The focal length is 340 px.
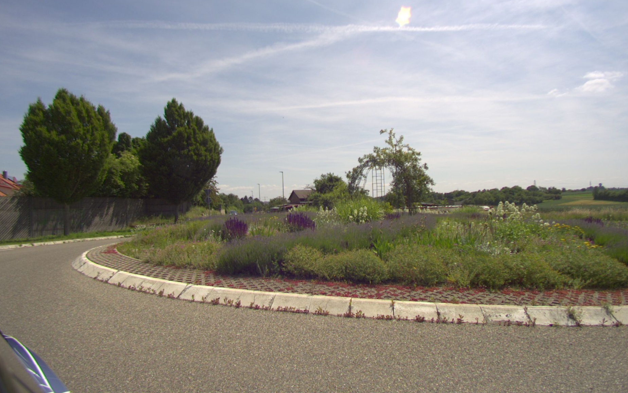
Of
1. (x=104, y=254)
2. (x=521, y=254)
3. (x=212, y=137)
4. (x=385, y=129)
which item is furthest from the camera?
(x=212, y=137)

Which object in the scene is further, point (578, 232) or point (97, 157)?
point (97, 157)

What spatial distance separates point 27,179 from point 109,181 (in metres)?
6.56

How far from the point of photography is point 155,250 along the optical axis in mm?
9285

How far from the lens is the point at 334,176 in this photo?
220 feet

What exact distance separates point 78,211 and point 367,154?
80.5 feet

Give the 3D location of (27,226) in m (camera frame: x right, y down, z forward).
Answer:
(-19.97, 2.05, 23.09)

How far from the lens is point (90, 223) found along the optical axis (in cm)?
2802

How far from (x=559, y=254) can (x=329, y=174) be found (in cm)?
6228

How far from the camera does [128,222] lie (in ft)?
106

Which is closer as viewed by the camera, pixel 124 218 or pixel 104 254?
pixel 104 254

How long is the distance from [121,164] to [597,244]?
3487 centimetres

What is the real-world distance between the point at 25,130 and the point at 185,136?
10.5 meters

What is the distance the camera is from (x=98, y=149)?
2134cm

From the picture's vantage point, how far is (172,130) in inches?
1137

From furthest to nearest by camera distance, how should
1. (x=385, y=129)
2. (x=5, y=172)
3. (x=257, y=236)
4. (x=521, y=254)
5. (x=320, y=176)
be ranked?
(x=320, y=176) > (x=5, y=172) > (x=385, y=129) > (x=257, y=236) > (x=521, y=254)

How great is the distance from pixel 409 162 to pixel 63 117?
2031cm

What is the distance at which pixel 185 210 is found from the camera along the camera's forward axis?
137ft

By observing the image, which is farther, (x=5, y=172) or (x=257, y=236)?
(x=5, y=172)

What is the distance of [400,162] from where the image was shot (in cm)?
1437

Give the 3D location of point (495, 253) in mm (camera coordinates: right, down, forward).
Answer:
(2853, 868, 5410)

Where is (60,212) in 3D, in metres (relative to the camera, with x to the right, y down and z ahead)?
(-19.41, 1.18, 25.50)

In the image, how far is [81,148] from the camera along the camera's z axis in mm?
20602
